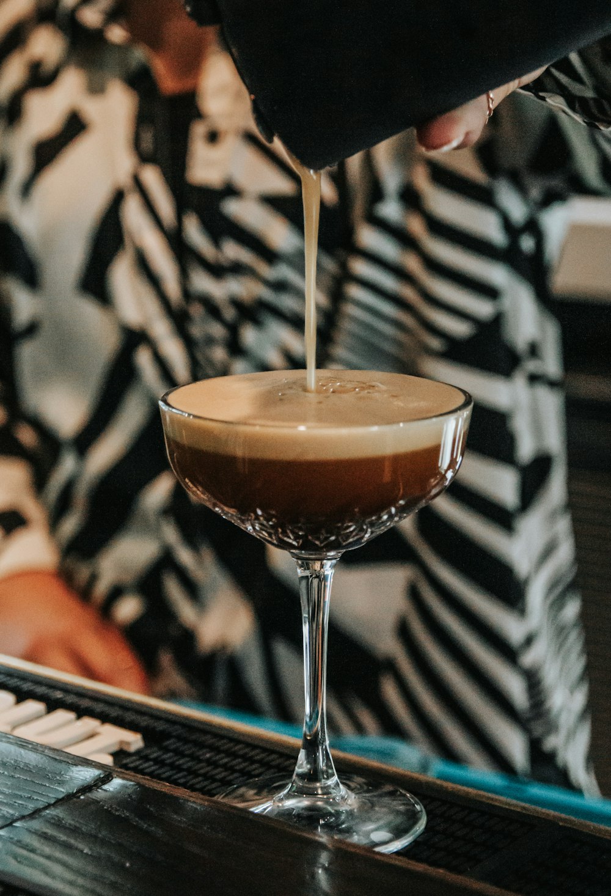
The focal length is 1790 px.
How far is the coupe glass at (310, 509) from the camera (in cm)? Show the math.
Edges: (323, 369), (274, 818)
True span ≈ 15.7 cm
Span in the image = √((323 − 274)² + (818 − 369)²) = 452 px
Depth = focal length × true span / span in the image = 1790 × 15.7 / 452 = 62.2 cm
